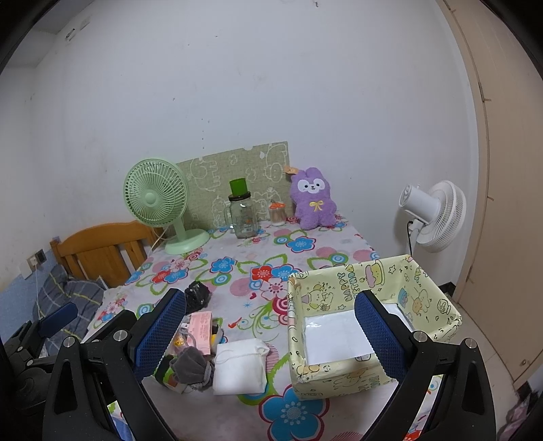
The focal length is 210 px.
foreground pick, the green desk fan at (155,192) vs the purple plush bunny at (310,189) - the green desk fan
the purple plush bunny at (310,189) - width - 11.9 cm
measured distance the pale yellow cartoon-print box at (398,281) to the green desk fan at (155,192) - 60.8 cm
